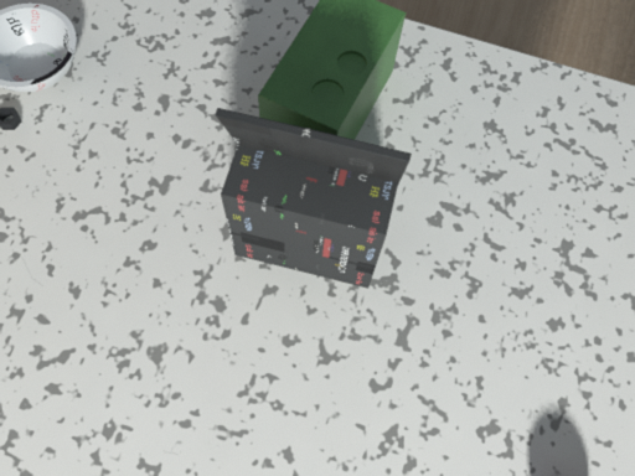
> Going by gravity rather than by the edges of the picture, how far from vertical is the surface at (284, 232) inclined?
0°
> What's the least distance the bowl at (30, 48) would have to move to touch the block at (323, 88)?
16.0 centimetres
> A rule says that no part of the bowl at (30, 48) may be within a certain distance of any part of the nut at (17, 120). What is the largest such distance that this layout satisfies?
1.2 centimetres
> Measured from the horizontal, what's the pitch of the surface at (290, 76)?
0°
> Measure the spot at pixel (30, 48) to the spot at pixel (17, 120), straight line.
7.0 centimetres
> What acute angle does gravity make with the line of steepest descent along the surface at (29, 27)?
33°
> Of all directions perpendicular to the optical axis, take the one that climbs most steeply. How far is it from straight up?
68°
